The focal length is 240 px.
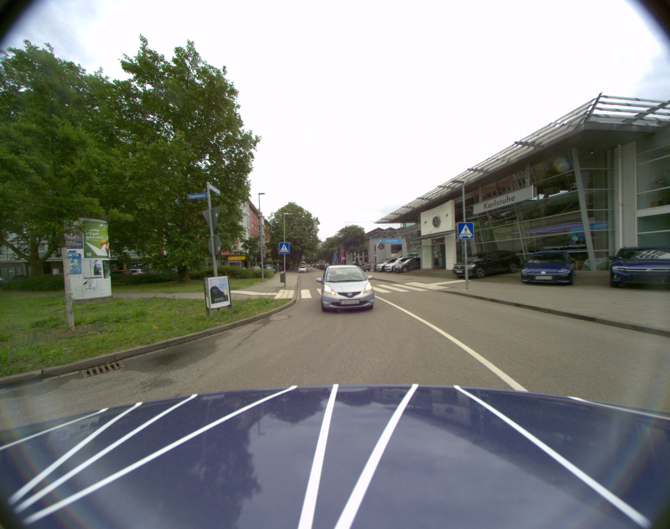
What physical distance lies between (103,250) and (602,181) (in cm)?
2608

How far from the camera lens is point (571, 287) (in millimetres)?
10330

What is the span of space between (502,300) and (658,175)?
476 inches

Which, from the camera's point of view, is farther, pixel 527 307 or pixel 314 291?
pixel 314 291

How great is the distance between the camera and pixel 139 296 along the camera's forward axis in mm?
14643

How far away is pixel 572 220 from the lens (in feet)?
105

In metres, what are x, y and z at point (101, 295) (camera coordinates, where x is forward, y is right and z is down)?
(10.71, -10.67, 1.29)

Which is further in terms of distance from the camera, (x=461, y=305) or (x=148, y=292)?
(x=148, y=292)

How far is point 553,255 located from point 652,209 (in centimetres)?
538

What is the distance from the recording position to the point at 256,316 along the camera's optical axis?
7.58m

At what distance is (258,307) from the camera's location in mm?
8676

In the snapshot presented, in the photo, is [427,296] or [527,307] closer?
[527,307]

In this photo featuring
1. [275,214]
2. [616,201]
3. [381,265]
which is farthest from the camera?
[275,214]

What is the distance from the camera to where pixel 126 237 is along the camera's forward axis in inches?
891

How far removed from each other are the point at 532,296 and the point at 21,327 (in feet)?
56.6

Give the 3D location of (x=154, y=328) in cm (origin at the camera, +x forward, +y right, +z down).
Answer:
(613, -473, 160)

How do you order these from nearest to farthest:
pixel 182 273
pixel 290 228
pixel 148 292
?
pixel 148 292
pixel 182 273
pixel 290 228

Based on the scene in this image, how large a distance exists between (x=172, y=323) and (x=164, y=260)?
44.4 ft

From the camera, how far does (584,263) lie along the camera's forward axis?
13.4 metres

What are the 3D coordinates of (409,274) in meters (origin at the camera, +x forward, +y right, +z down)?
(24.00, 7.45, 0.72)

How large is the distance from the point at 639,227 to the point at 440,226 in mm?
12032

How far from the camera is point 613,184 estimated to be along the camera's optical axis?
12693 millimetres

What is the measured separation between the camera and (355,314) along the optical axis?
7.66m
